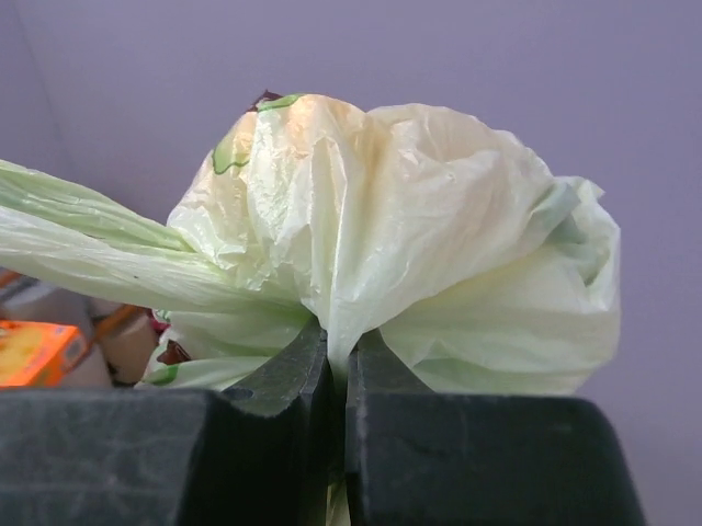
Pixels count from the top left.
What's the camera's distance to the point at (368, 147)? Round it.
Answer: Approximately 13 cm.
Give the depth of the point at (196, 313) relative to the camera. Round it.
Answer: Roughly 14 cm from the viewpoint.
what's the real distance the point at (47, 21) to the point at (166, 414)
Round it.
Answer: About 79 cm.
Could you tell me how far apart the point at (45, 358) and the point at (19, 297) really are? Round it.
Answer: That's roughly 12 cm.
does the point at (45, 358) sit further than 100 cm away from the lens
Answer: No.
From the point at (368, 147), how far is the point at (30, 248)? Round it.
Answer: Around 10 cm, point to point.
